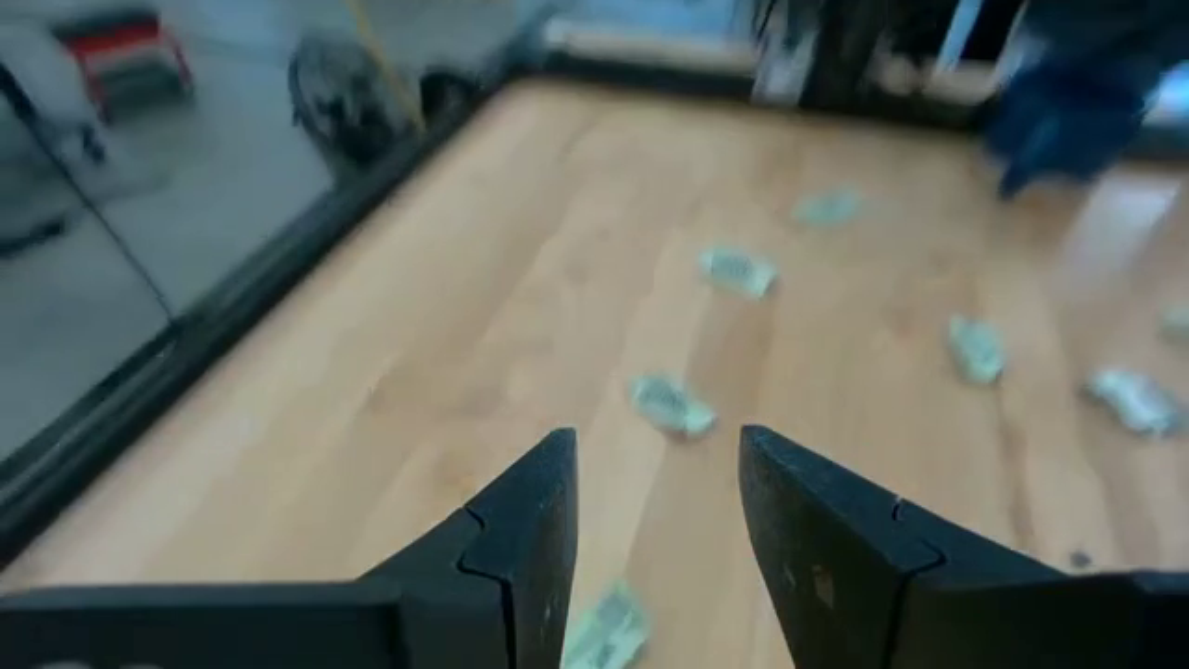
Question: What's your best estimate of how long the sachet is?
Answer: approximately 56 millimeters

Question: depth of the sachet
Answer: approximately 371 millimeters

